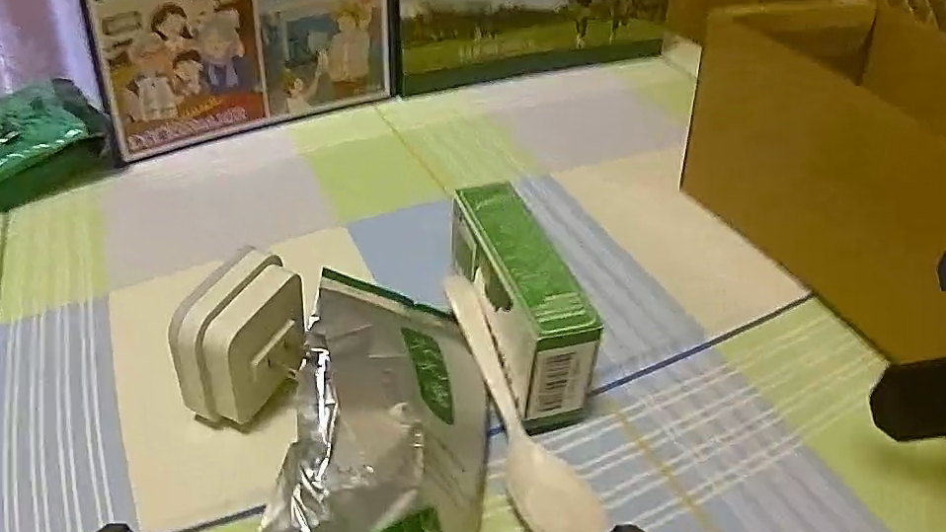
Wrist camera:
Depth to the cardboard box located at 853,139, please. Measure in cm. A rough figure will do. Its depth is about 31 cm.
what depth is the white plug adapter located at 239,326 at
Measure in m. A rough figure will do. Roughly 0.29 m.
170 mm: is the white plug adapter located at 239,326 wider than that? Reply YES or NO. NO
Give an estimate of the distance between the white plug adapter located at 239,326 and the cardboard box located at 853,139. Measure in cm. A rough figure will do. Best guess: 31 cm.
